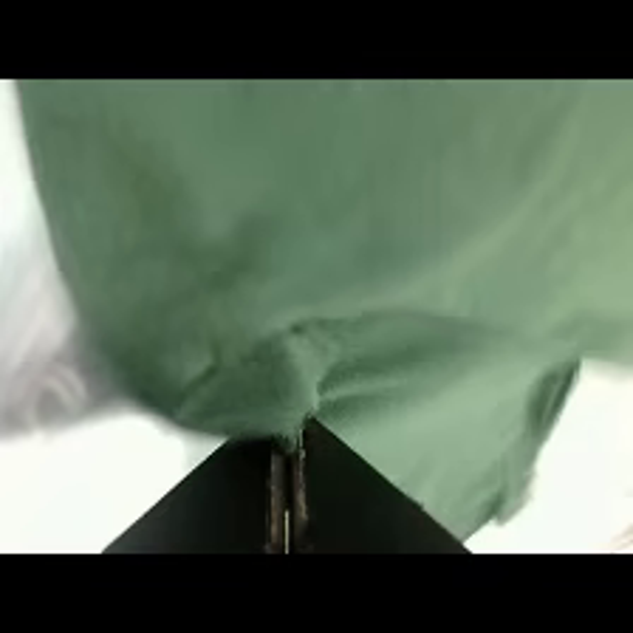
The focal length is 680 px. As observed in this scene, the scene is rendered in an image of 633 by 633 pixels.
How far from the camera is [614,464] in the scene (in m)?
0.445

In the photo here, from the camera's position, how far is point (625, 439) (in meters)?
0.428

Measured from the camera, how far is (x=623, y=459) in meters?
0.449

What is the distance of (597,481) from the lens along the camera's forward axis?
0.441 m

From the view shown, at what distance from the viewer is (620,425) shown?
1.328ft
